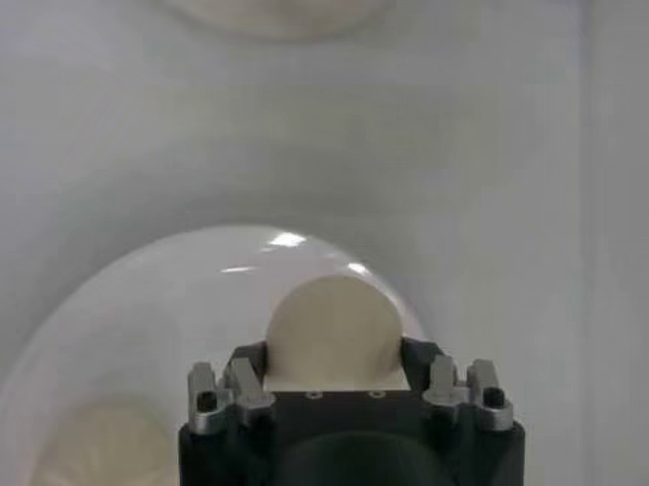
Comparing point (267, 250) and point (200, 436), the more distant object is point (267, 250).
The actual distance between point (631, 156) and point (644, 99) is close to 6 cm.
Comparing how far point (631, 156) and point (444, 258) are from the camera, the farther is point (631, 156).
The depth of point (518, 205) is 38 cm.
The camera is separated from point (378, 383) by 21 cm.
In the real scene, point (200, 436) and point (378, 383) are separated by 10 cm, point to point.
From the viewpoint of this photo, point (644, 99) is 42 cm away.
